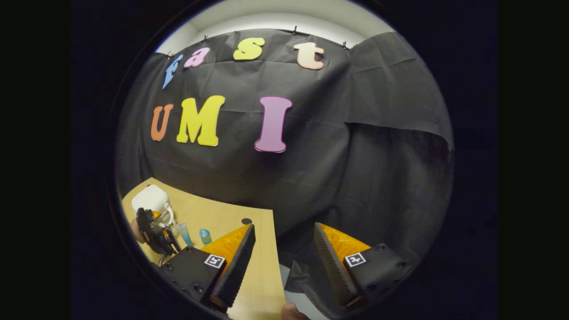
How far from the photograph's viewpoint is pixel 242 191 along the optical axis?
0.815 m

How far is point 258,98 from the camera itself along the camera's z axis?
26.35 inches

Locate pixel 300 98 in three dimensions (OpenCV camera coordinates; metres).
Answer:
(0.096, -0.455, 0.683)

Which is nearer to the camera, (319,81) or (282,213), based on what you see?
(319,81)

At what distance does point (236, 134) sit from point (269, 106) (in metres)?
0.239

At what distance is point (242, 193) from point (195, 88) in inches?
31.21

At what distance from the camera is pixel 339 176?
2.782 feet

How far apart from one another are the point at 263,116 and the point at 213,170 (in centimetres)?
43.6

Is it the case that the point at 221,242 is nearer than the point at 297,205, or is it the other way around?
the point at 221,242

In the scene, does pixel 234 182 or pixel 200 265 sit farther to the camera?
pixel 234 182

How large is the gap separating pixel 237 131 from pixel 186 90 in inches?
19.51

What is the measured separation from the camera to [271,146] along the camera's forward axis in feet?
2.442

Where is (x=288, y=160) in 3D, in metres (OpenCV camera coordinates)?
(0.036, -0.080, 0.790)

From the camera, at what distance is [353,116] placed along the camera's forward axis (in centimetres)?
68.8

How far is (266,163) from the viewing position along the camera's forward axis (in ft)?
2.553

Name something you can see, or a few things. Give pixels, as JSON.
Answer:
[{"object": "suitcase", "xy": [149, 200]}]

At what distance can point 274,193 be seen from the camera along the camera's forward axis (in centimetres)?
83.7
